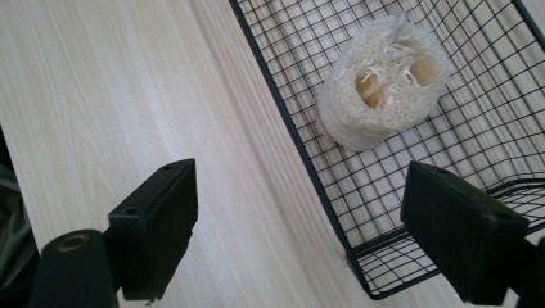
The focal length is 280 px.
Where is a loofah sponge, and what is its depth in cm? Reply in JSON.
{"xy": [383, 87], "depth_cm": 15.5}
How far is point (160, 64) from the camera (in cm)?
25.4
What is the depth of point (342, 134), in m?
0.196
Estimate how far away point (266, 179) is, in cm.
23.1
